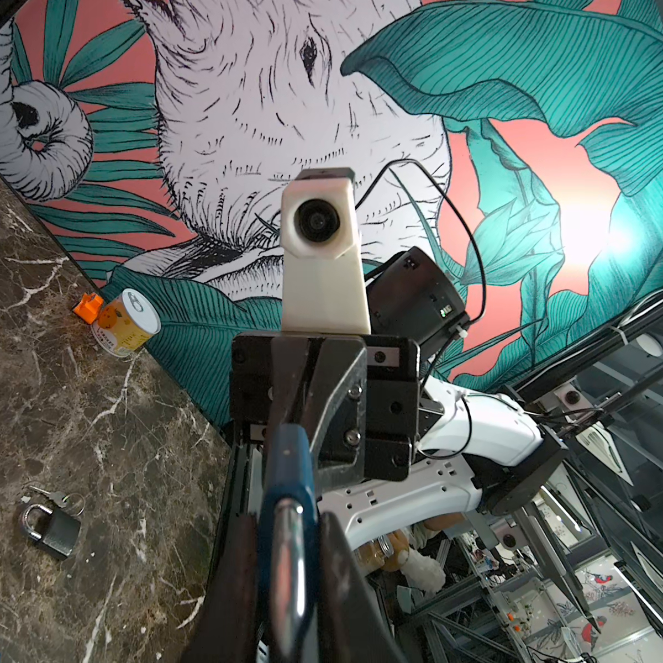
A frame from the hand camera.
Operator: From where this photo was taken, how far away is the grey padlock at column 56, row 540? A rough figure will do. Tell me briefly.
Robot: Somewhere near 0.32 m.
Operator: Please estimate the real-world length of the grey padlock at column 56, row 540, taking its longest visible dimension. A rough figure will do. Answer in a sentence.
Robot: I'd guess 0.05 m.
